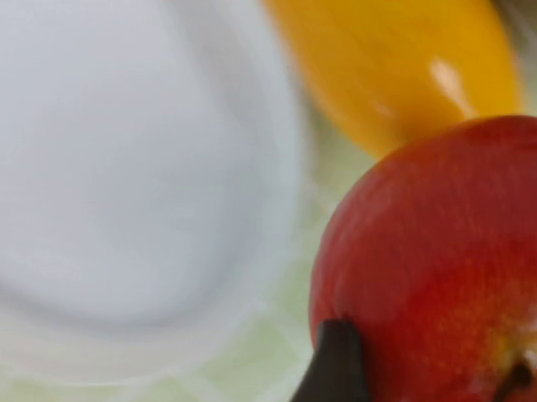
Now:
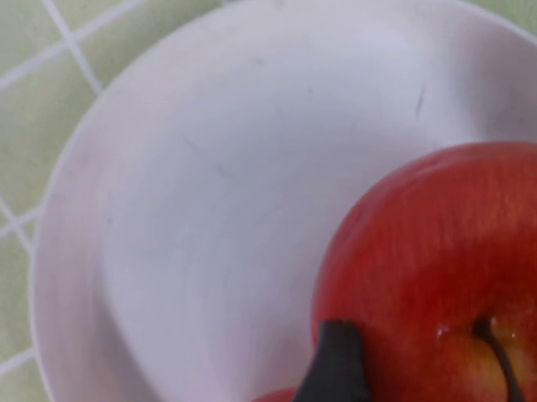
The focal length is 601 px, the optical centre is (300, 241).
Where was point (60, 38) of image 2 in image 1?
out of view
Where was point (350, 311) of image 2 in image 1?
moved
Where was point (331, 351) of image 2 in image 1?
on the gripper
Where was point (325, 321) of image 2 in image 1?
on the gripper
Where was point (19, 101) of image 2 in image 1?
out of view
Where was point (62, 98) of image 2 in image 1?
out of view
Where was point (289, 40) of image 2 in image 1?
out of view
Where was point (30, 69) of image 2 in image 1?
out of view
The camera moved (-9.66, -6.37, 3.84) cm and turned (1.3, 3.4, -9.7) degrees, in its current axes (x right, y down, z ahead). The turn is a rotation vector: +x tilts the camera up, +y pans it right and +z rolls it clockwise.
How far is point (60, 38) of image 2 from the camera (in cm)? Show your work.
Same point in image 1: out of view, so can't triangulate
Estimated depth ≈ 20.3 cm
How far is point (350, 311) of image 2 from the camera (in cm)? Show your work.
Same point in image 1: it moved, so can't triangulate
Estimated depth ≈ 11.0 cm
